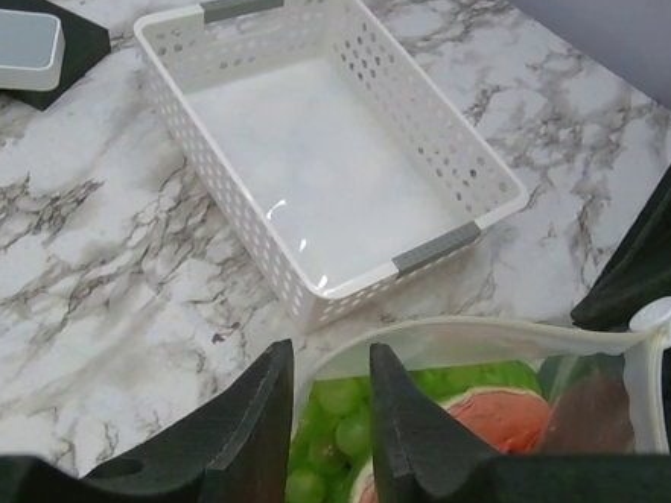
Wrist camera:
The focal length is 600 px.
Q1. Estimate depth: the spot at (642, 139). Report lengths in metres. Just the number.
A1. 0.680

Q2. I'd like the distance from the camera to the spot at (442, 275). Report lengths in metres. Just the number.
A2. 0.520

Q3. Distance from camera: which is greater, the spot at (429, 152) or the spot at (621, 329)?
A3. spot at (429, 152)

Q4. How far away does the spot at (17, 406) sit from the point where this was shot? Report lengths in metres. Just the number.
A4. 0.397

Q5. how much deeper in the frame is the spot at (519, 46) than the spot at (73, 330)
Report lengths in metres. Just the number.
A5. 0.295

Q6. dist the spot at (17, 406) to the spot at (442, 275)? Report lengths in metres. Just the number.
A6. 0.339

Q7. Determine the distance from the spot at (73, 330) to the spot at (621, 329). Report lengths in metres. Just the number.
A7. 0.374

